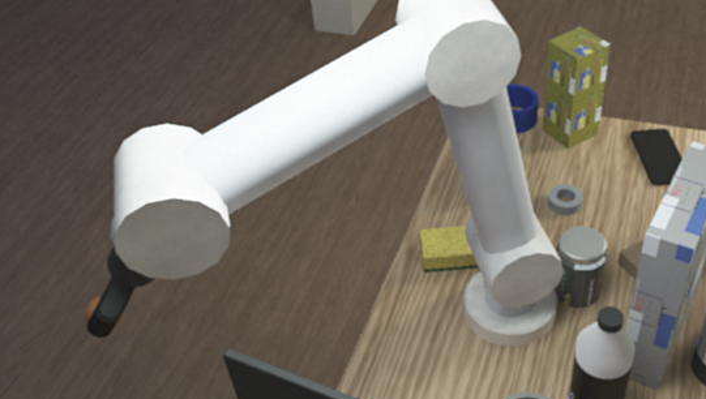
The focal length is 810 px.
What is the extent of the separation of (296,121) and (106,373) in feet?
4.73

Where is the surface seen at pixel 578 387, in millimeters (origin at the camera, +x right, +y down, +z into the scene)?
(282, 236, 990)

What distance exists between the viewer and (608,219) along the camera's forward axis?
50.94 inches

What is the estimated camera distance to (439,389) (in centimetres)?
109.3

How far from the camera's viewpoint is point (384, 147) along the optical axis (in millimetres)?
2556

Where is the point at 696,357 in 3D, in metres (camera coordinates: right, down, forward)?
(0.460, 0.213, 1.049)

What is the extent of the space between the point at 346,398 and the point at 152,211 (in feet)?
0.83

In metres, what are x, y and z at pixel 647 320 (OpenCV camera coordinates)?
(0.367, 0.150, 0.977)

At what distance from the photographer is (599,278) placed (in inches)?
44.46

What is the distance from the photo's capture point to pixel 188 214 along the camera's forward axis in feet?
2.44

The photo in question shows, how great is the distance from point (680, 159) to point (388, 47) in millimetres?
787

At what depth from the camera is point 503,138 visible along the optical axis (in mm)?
906

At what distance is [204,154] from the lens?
77.3 cm

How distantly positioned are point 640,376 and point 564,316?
147 mm

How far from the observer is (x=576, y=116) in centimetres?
138.9

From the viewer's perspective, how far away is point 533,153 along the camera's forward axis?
4.709 ft
